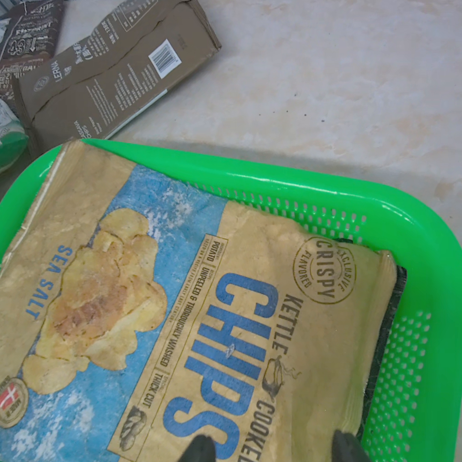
The Euclidean distance from the gripper fingertips to the tan bag located at (205, 324) is 0.126 m.
The alignment correction needed for the basket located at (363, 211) in the gripper's own frame is 0.061 m to the right and 0.023 m up.
